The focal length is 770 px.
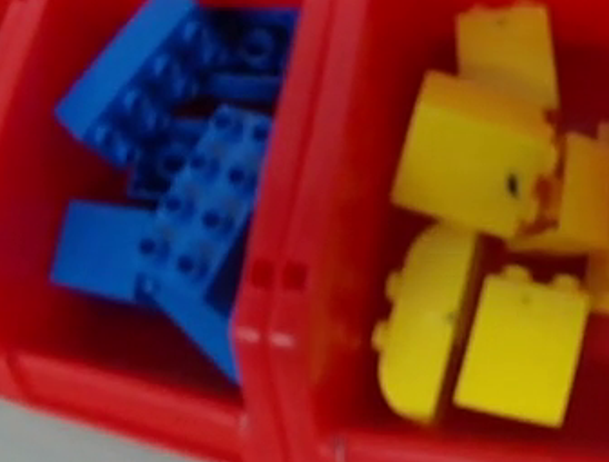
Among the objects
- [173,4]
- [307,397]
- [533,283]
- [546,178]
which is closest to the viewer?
[307,397]

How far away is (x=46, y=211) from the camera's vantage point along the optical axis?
0.874 feet

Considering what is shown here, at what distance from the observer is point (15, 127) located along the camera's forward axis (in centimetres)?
24.7

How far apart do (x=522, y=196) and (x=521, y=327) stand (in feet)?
0.12

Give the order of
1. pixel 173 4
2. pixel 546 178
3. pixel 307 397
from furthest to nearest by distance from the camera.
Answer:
pixel 173 4, pixel 546 178, pixel 307 397

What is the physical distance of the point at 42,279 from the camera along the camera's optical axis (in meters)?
0.27

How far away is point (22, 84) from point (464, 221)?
0.15 metres

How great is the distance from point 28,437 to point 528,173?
0.23m

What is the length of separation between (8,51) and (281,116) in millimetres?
113

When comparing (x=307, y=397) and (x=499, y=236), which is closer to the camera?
(x=307, y=397)

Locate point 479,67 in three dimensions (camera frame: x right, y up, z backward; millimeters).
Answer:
(56, 52, -237)

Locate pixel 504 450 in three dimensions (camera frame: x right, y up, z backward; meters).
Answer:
(0.053, -0.060, -0.193)

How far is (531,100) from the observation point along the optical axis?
228 millimetres

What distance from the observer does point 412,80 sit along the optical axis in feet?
0.81

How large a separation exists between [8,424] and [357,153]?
200mm

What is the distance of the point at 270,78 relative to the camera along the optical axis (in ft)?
0.90

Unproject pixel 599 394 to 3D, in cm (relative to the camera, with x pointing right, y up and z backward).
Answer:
(9.3, -5.4, -22.7)

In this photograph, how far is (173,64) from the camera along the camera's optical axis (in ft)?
0.85

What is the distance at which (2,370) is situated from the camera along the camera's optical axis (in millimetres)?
252

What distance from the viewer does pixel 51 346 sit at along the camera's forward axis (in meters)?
0.28

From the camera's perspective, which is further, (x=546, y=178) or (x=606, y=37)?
(x=606, y=37)

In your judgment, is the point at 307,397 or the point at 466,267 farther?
the point at 466,267
